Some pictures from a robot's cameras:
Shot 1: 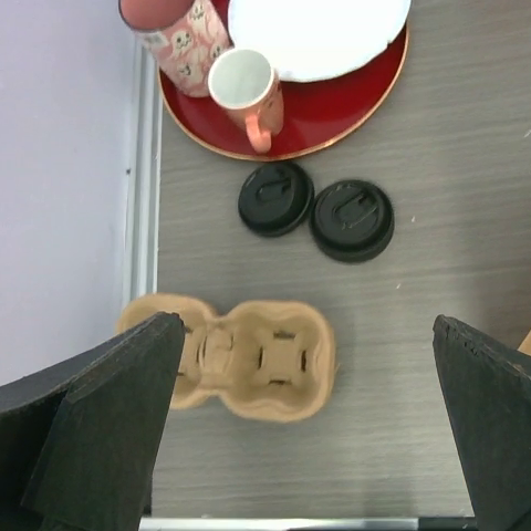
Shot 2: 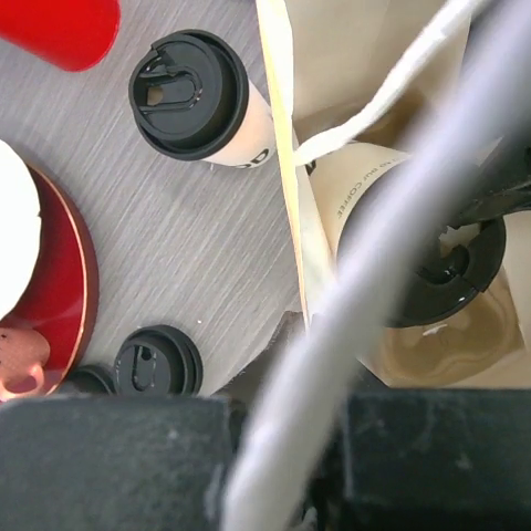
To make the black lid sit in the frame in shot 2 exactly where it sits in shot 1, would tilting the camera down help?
No
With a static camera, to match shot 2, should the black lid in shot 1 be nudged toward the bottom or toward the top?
Toward the top
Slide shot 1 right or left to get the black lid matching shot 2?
Left
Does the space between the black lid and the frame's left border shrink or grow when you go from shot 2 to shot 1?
Grow
